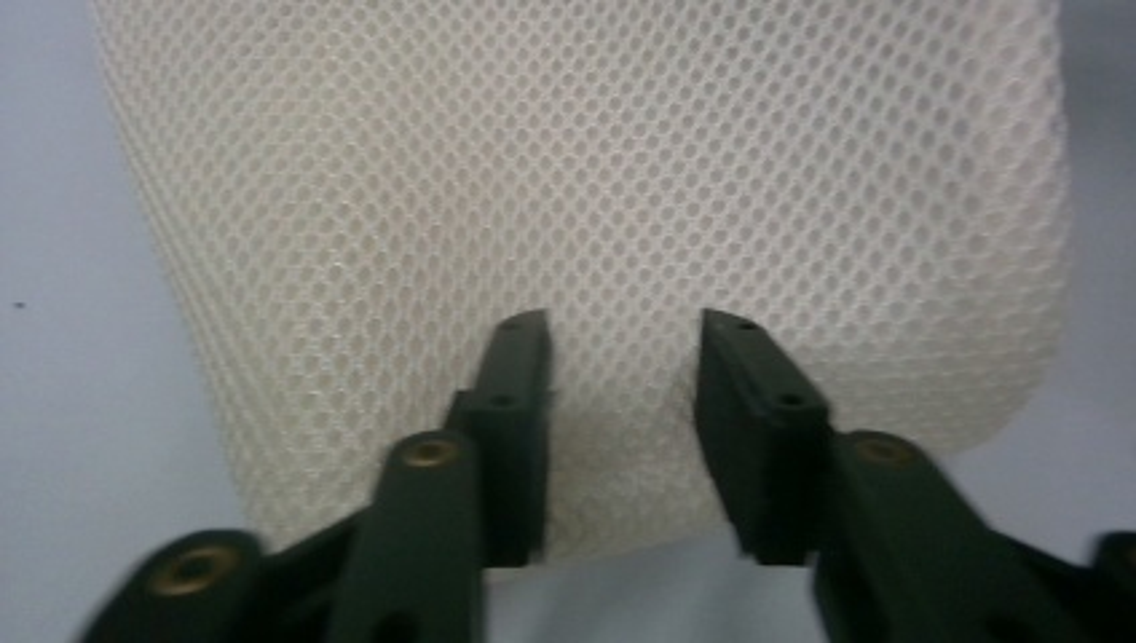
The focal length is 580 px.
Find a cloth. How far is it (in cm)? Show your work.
Pixel: (577, 162)
Edge pixels: (175, 278), (1059, 278)
Span in pixels = 1059 - 175 = 884 px
True span ≈ 14.5 cm
Distance from the camera = focal length × true span / span in pixels = 580 × 14.5 / 884 = 9.5 cm
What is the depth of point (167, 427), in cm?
14.6
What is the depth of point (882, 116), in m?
0.096
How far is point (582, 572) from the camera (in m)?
0.134
